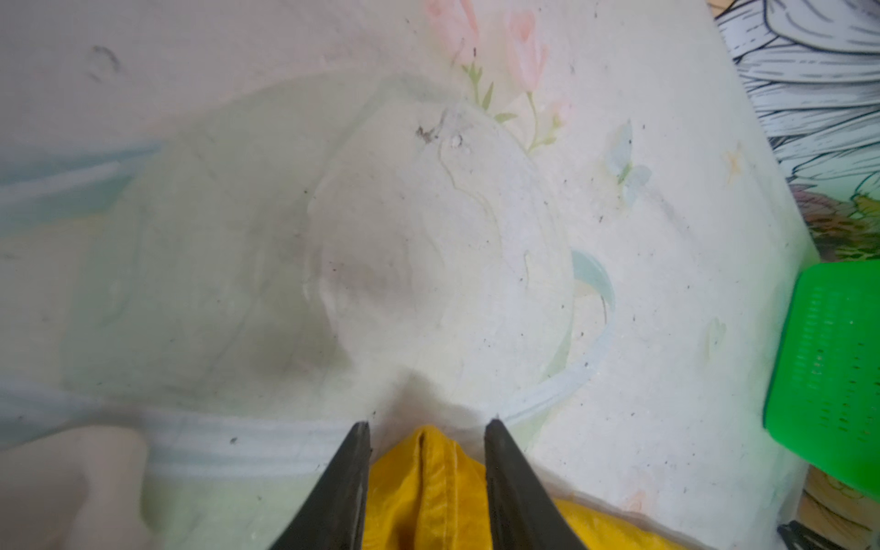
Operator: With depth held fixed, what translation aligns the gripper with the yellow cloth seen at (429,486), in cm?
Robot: The move is 0.1 cm to the right and 3.8 cm down.
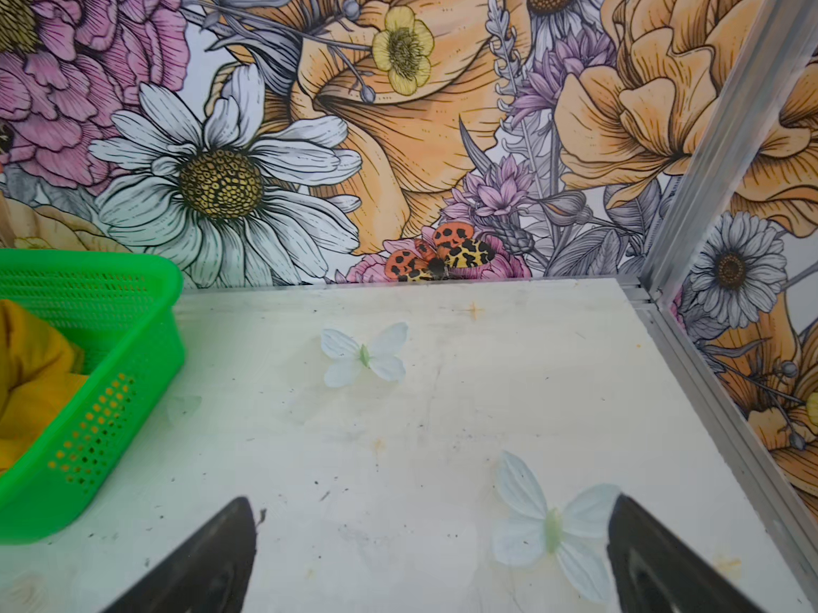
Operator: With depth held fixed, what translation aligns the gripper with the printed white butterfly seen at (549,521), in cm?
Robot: The move is 9.7 cm to the right and 18.1 cm down.
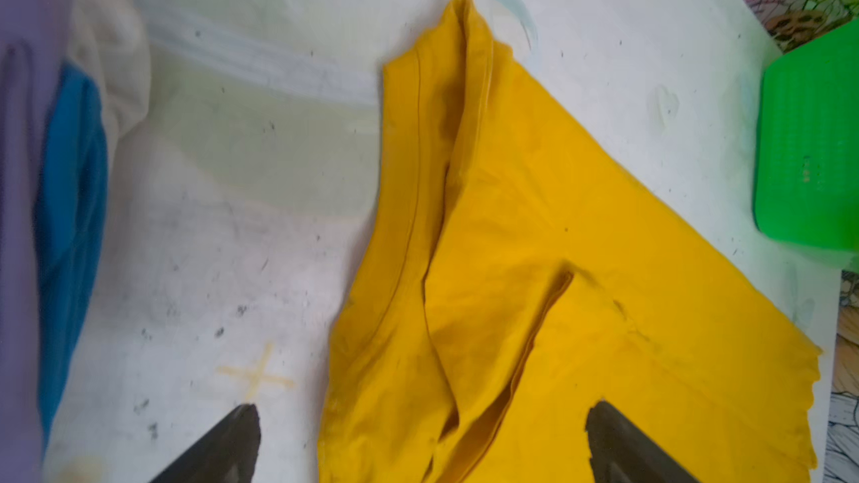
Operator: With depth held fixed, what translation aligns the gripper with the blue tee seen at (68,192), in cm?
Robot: The move is 10.1 cm to the left and 5.4 cm up.
